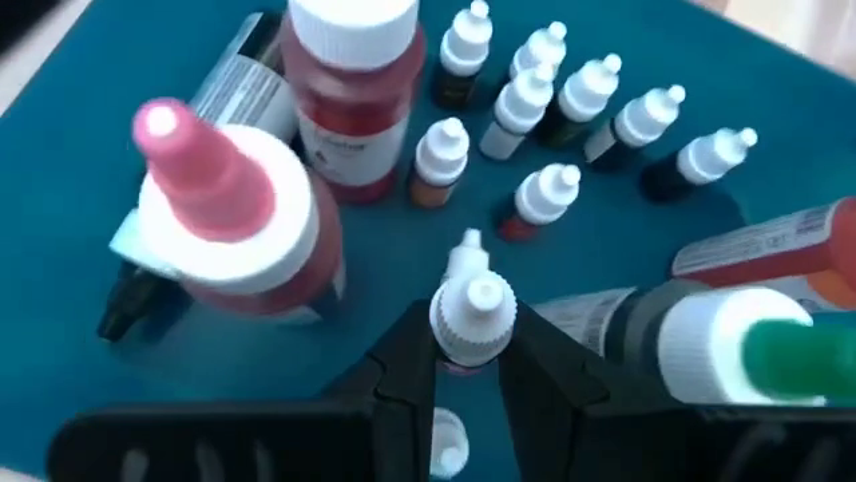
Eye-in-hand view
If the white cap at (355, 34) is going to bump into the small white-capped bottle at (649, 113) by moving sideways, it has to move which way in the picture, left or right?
right

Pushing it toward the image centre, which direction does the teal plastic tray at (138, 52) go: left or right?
right

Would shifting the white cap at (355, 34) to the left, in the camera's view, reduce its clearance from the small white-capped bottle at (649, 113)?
no

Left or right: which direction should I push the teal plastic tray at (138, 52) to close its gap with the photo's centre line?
right

